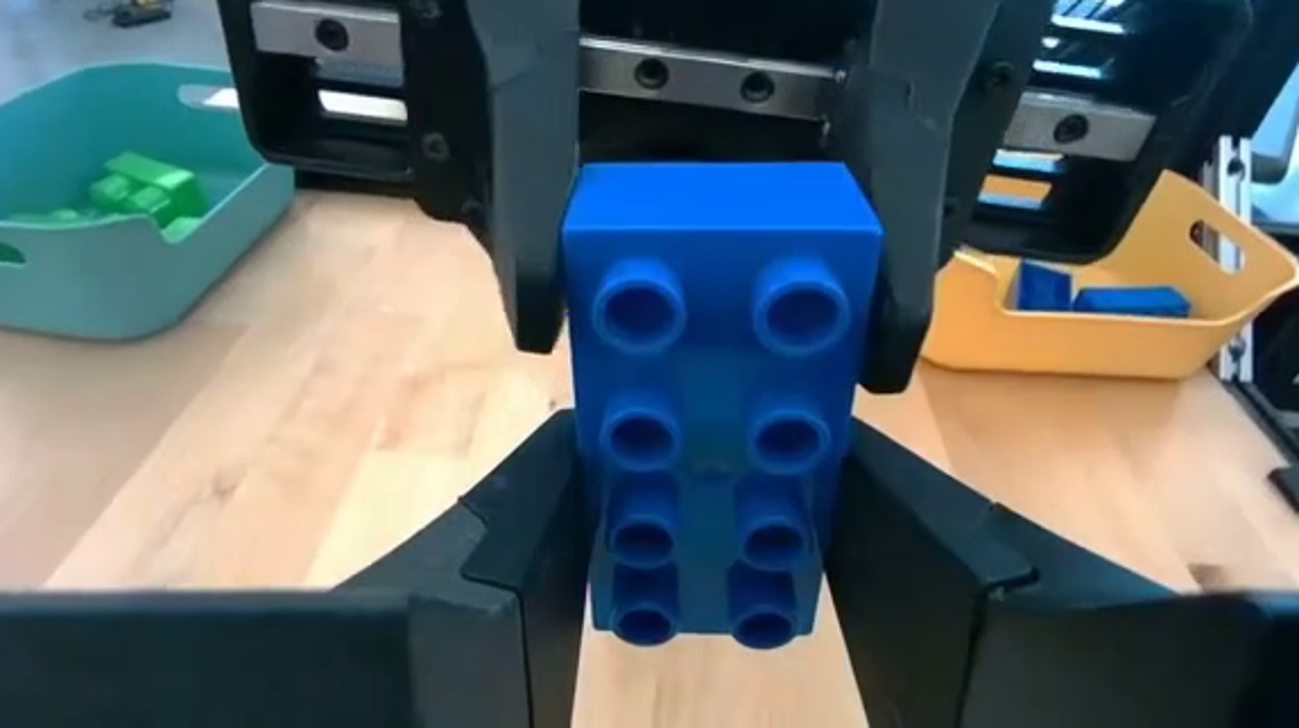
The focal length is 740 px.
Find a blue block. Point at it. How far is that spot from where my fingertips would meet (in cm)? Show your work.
Where the fingertips would meet: at (698, 457), depth ≈ 11.0 cm
Blue block: at (723, 252), depth ≈ 7.2 cm
Ahead = object depth − fingertip depth = 7.2 − 11.0 = -3.8 cm
Right of the fingertips ≈ -0.1 cm
Down from the fingertips ≈ -2.7 cm
Total distance = √(ahead² + right² + down²) = √((-3.8)² + (-0.1)² + (-2.7)²) = 4.7 cm
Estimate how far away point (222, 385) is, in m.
0.36
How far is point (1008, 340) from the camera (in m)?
0.39
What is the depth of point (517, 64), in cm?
9.7
